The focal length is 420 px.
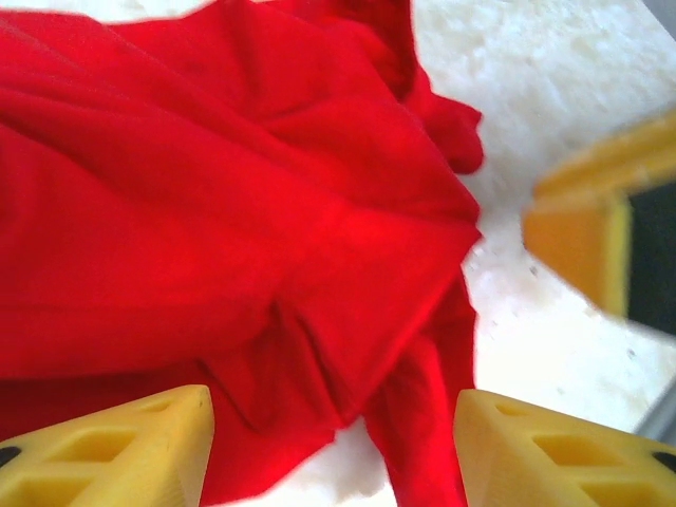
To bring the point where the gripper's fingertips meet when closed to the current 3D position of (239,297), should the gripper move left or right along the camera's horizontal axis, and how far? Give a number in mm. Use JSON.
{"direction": "left", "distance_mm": 35}

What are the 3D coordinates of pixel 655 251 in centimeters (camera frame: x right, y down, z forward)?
(7.9, -0.1, 10.0)

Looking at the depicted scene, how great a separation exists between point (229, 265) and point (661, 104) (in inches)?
18.28

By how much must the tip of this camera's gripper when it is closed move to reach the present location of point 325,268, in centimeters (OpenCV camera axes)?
(-0.3, -3.0, 7.0)

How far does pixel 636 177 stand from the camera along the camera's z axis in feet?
0.357

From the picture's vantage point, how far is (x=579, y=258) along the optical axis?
0.115 m

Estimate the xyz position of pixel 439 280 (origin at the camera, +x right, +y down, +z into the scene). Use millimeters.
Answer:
(42, 9, 161)

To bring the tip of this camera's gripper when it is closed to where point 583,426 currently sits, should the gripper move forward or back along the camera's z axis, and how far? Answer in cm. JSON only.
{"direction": "back", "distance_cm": 2.1}

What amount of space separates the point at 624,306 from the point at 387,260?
0.263 feet

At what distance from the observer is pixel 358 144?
0.609ft

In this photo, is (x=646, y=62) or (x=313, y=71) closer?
(x=313, y=71)

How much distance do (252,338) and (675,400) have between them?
285 mm

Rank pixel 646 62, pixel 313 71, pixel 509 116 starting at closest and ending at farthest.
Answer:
pixel 313 71, pixel 509 116, pixel 646 62

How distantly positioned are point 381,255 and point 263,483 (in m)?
0.105

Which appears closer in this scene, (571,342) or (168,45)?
(168,45)

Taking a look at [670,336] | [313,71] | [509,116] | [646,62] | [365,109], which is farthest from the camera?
[646,62]

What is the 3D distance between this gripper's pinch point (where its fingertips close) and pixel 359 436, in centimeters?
11.6

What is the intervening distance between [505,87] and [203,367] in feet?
1.021

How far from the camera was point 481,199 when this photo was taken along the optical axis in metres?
0.278

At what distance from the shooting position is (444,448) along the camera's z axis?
0.153m

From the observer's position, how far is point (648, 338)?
0.283 metres

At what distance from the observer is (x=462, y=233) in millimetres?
173

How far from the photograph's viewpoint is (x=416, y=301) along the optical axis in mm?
157

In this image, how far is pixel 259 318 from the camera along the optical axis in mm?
160

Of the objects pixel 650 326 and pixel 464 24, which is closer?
pixel 650 326

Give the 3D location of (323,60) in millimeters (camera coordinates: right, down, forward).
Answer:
(-4, -100, 211)

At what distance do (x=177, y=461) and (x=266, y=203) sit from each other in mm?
102
